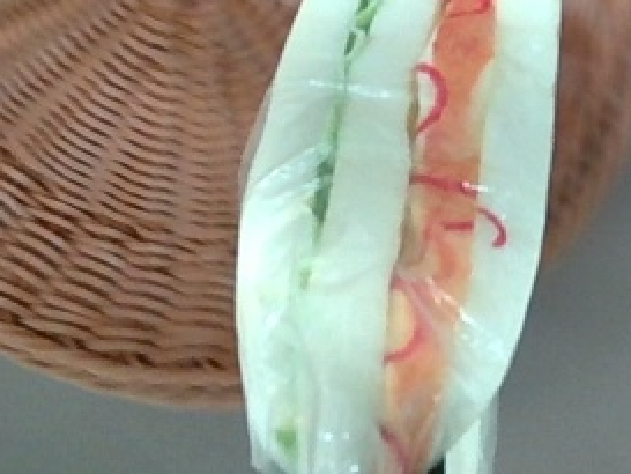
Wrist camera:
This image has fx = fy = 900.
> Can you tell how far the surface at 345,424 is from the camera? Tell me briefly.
12.4 centimetres from the camera.
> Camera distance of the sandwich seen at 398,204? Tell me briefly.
13.0 centimetres or so.
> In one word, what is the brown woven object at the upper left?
Basket
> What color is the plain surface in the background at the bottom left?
Grey
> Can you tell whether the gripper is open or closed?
No, it can't be clearly seen
